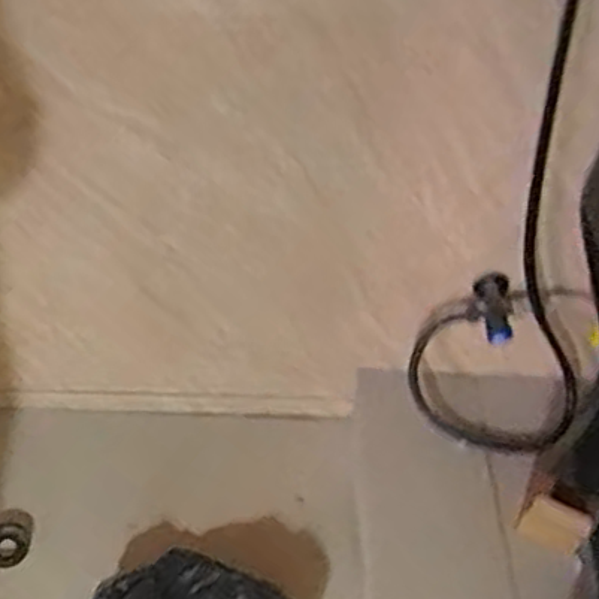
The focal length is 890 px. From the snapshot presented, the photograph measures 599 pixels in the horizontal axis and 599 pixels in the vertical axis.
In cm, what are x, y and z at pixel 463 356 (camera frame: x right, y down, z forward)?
(23.4, 8.2, 127.6)

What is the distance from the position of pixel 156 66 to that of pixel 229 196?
0.172 metres

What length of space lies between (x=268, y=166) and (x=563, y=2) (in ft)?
1.175

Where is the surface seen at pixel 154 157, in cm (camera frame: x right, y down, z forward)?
(-16.6, -16.2, 101.9)

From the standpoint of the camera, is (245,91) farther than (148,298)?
No

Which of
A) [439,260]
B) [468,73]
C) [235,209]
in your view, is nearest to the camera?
[468,73]

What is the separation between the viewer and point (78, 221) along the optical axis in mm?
1108

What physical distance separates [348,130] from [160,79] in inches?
8.51

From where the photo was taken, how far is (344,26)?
0.923m

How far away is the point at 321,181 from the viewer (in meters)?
1.067

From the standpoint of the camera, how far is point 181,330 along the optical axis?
1221mm

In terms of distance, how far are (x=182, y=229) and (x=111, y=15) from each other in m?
0.266

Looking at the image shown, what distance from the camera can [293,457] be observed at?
1313 millimetres

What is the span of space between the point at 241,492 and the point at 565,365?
49.2 centimetres

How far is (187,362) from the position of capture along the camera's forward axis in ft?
4.128

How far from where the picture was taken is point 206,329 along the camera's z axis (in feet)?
3.998

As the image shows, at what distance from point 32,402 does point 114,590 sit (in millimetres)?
335

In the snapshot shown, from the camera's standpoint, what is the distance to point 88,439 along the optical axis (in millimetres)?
1328

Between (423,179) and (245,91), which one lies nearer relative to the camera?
(245,91)

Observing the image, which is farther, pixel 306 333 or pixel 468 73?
pixel 306 333

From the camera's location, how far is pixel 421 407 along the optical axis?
1275 millimetres

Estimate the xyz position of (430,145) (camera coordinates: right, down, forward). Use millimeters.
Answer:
(152, -178, 1044)

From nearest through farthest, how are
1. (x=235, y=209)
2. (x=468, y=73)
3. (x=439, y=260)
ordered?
(x=468, y=73)
(x=235, y=209)
(x=439, y=260)
